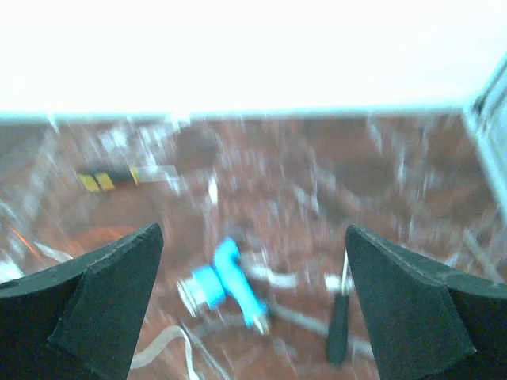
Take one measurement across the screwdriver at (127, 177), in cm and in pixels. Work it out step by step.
True size ≈ 14.1 cm
Endpoints: (79, 180), (177, 174)
Apparent size = √((177 − 79)² + (180 − 174)²) = 98 px
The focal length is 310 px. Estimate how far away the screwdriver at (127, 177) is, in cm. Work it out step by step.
Distance = focal length × true size ÷ apparent size = 310 × 14.1 ÷ 98 = 44.6 cm
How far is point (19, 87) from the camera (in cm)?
53.9
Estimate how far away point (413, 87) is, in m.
0.484
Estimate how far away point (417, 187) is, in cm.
40.4
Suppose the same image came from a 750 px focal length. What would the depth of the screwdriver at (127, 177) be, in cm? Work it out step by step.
Distance = focal length × true size ÷ apparent size = 750 × 14.1 ÷ 98 = 107.9 cm
